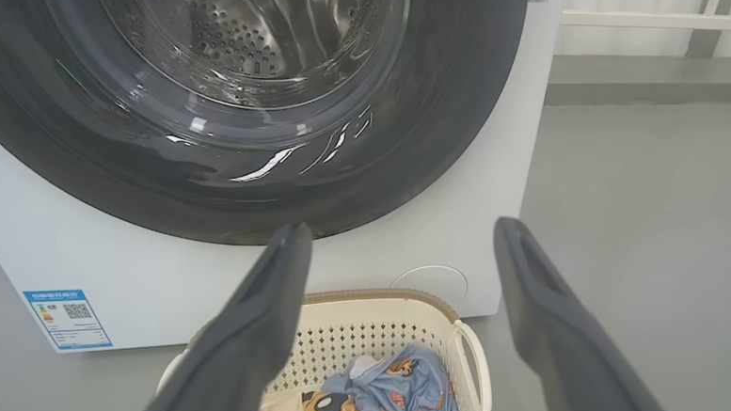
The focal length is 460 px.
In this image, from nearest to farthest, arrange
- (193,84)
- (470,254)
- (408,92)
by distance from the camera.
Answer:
(408,92)
(193,84)
(470,254)

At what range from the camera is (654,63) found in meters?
1.326

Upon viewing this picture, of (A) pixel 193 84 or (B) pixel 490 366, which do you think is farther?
(B) pixel 490 366

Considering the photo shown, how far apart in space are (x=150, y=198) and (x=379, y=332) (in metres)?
0.284

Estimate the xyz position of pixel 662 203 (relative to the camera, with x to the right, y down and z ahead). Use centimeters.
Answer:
(57.7, 0.0, 85.7)

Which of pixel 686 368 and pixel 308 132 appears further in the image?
pixel 686 368

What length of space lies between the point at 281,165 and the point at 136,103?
0.456 feet

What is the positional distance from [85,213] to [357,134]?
28.1cm

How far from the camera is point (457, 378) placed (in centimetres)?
49.1

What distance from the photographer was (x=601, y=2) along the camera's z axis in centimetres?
118.7

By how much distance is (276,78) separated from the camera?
46.2 centimetres

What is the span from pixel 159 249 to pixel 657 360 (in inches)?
24.33

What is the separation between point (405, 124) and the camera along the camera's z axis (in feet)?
1.365

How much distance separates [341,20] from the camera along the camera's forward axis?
1.383 ft

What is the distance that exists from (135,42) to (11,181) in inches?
6.90

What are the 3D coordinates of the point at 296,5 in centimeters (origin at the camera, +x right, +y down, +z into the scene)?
(-6.4, -18.4, 42.0)

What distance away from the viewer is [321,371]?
1.909 feet

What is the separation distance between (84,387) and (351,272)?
1.125 ft

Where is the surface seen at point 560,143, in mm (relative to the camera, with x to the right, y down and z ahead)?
(457, -143, 1052)

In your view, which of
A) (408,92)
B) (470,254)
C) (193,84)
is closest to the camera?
(408,92)

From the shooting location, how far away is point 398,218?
524 mm

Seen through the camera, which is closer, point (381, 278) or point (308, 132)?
point (308, 132)

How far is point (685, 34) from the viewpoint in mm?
1337
